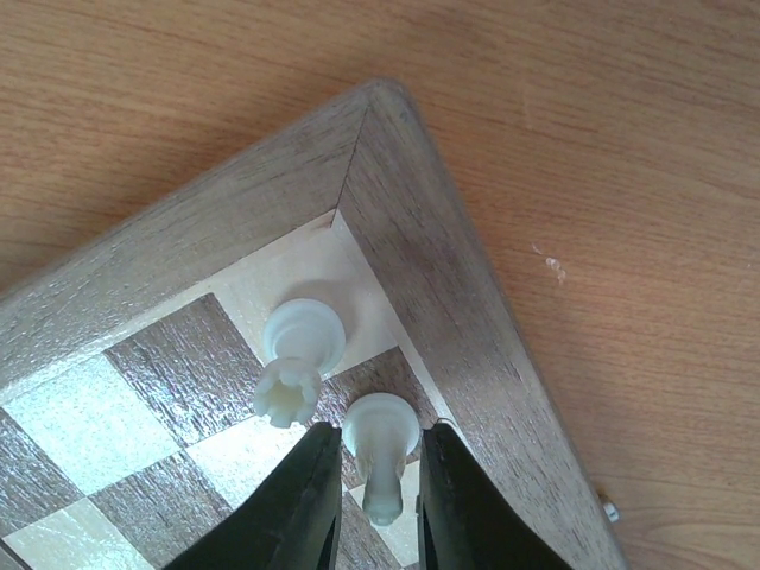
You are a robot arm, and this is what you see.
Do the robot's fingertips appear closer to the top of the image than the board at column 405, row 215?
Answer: No
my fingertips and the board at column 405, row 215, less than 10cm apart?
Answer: Yes
